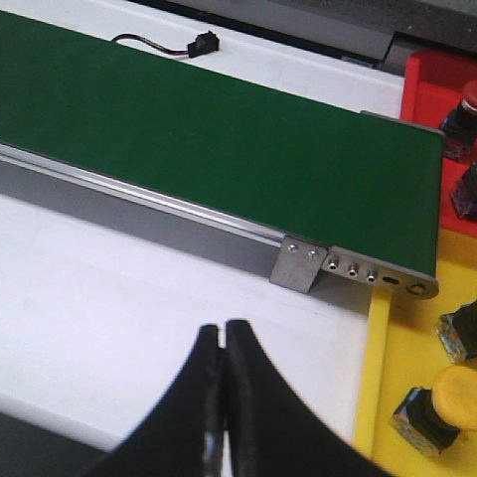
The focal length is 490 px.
The fingertips would draw even with the yellow tray near (370, 397) after a forward move of 0.178 metres.
Measured sideways from the fingers, the position of the yellow tray near (370, 397) is 0.098 metres right.
For pointing at the yellow tray near (370, 397), the required shift in the wrist image is down.
